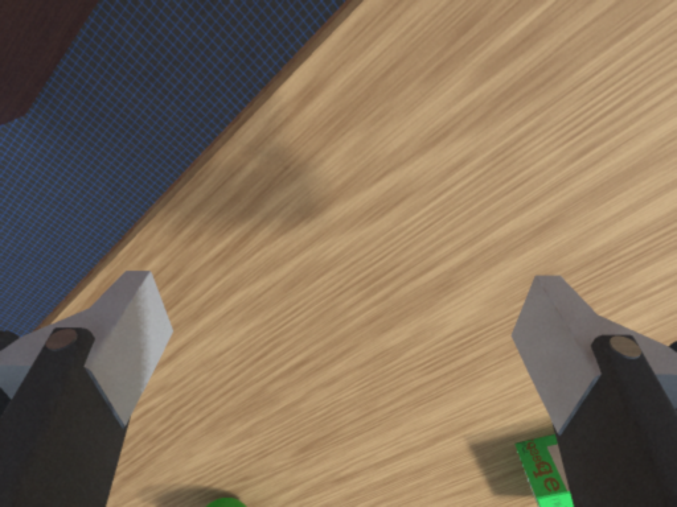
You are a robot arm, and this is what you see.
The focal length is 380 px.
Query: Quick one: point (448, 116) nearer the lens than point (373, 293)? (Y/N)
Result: Y
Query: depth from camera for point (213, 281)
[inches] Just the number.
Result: 6.2
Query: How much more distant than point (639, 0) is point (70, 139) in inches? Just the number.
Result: 37.1
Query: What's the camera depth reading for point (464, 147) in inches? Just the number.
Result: 5.0
